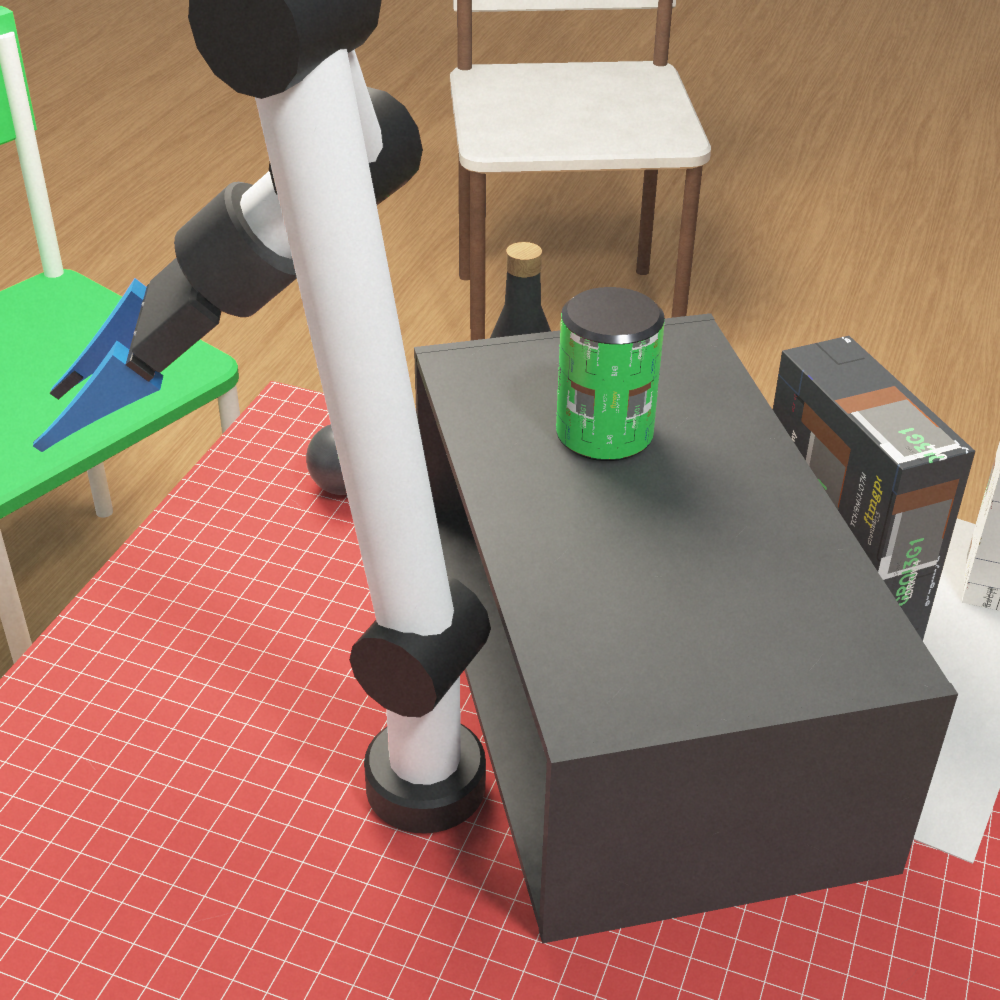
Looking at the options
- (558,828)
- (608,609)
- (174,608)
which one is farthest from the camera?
(174,608)

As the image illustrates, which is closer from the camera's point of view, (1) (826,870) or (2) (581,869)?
(2) (581,869)

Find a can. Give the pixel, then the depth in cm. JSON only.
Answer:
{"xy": [608, 373], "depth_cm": 100.2}

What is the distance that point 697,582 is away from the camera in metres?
0.953

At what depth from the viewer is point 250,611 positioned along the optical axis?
1.188 m

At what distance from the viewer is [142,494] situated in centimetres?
243.4

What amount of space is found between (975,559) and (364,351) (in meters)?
0.615

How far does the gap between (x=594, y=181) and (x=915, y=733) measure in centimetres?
264.4

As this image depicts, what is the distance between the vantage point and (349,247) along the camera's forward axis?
76.3 cm

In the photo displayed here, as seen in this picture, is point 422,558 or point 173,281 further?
point 173,281

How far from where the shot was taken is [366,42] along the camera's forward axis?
403.8cm

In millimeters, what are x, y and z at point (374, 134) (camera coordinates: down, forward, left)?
(-216, 839, 74)

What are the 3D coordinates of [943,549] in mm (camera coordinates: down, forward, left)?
(37, 1060, -331)

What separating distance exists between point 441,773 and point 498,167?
1.623 m

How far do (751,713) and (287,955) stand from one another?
13.62 inches

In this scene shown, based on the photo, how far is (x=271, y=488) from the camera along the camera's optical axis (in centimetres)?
131.6

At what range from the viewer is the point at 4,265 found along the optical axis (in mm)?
3035

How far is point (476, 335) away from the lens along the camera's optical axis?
2.648 m
